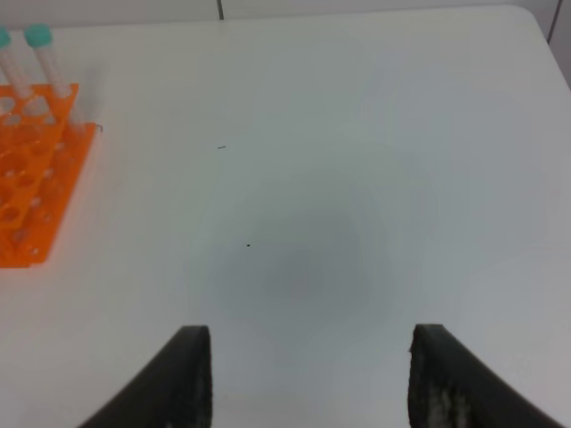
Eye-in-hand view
(1) what is distance of the rack @ (26, 200) to the camera
(A) 44.0 cm
(B) 25.1 cm
Solution: (A) 44.0 cm
(2) How much distance lies between the rack @ (26, 200) and the spot at (364, 33), point to point?
(A) 16.8 cm
(B) 41.2 cm
(C) 26.3 cm
(D) 64.5 cm
Solution: (B) 41.2 cm
(3) So how far away from us is the spot at (449, 343) in this picture?
(A) 10.6 cm
(B) 7.4 cm
Solution: (A) 10.6 cm
(4) Please compare the spot at (150, 210) and the spot at (364, 33) and say which is nearer to the camera.
(A) the spot at (364, 33)
(B) the spot at (150, 210)
Solution: (B) the spot at (150, 210)
(5) What's the z-distance of the spot at (10, 211) from the camera?
(A) 174.0 cm
(B) 44.0 cm
(C) 87.5 cm
Solution: (B) 44.0 cm
(6) Tell me the distance between the camera and the spot at (129, 402).
(A) 27.2 cm
(B) 15.4 cm
(C) 4.9 cm
(D) 8.7 cm
Solution: (D) 8.7 cm
(7) the depth at the spot at (477, 46)?
(A) 63.2 cm
(B) 91.0 cm
(C) 44.0 cm
Solution: (A) 63.2 cm
(8) Taking 80 cm as the threshold, is the spot at (329, 190) beyond it from the camera?
(A) Yes
(B) No
Solution: (B) No
